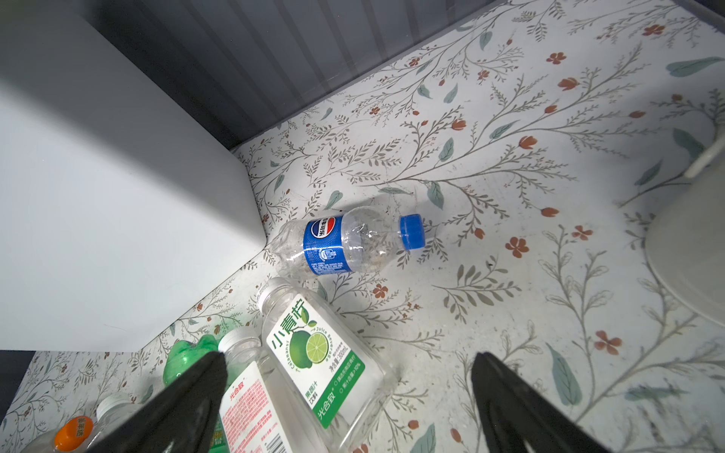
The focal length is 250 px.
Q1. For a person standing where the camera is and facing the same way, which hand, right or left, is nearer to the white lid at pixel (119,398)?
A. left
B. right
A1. A. left

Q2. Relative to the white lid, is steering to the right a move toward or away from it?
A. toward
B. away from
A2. B. away from

